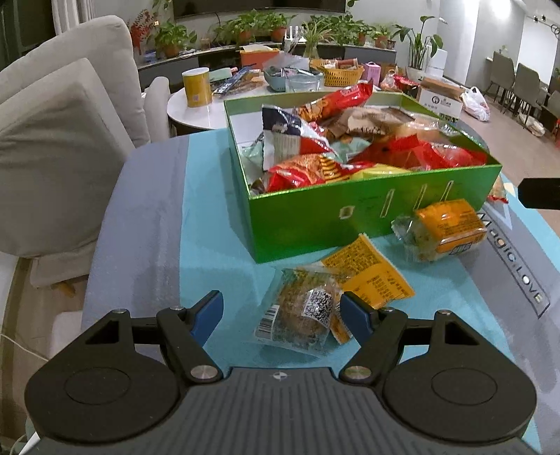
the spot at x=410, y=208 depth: 211 mm
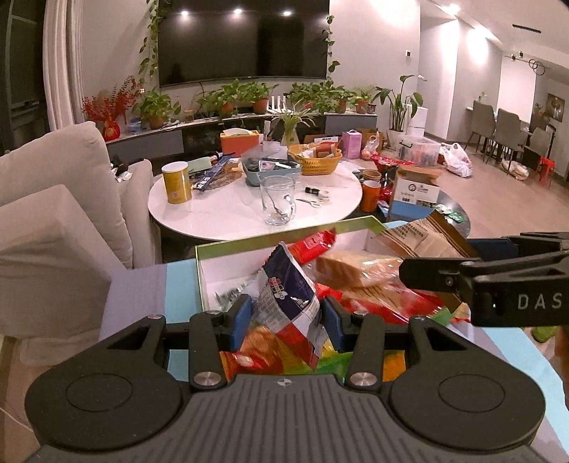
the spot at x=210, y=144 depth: 2144 mm
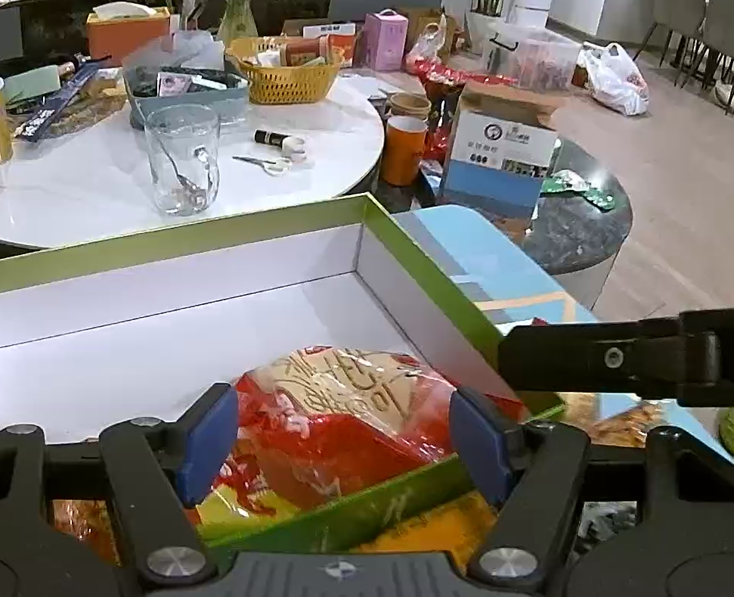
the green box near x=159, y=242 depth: 329 mm
